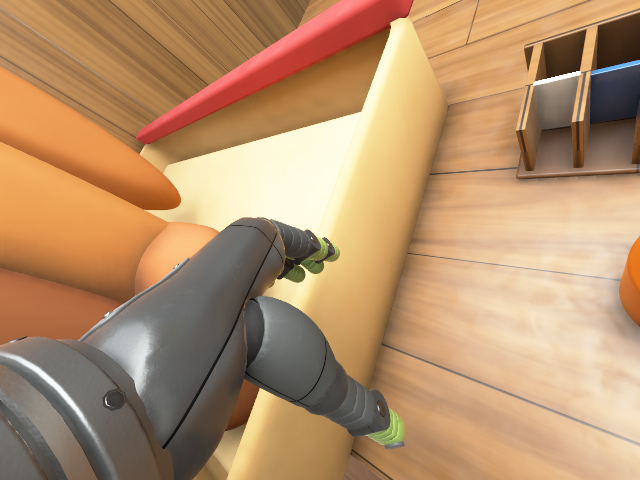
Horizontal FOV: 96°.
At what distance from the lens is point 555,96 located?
331mm

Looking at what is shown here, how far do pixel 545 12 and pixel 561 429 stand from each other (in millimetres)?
587

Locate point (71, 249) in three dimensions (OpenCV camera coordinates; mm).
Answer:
(-240, 9, 280)

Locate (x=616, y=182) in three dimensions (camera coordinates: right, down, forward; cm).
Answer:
(32.6, -6.3, 31.9)

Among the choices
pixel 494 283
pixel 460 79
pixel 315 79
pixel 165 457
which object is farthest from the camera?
pixel 315 79

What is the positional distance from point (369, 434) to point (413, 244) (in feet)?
1.12

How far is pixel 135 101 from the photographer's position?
1209mm

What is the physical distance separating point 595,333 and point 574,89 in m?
0.26

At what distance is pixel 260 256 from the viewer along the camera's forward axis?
0.380 ft

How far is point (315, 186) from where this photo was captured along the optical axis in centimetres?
50.9

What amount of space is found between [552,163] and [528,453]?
323 millimetres

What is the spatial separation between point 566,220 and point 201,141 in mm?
1065

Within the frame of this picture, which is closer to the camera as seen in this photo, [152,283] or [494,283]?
[152,283]

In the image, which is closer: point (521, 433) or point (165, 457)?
point (165, 457)

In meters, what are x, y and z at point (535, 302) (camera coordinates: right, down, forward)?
(0.239, 0.069, 0.322)

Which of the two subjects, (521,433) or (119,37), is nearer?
(521,433)

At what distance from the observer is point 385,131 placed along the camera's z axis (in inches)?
14.59

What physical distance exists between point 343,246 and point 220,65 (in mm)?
1518

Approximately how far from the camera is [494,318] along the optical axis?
1.116ft

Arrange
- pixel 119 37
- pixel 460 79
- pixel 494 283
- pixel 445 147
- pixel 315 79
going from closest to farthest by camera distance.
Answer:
pixel 494 283 → pixel 445 147 → pixel 460 79 → pixel 315 79 → pixel 119 37

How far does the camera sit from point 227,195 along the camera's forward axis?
721mm

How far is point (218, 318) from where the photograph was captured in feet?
0.27

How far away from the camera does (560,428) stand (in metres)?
0.27
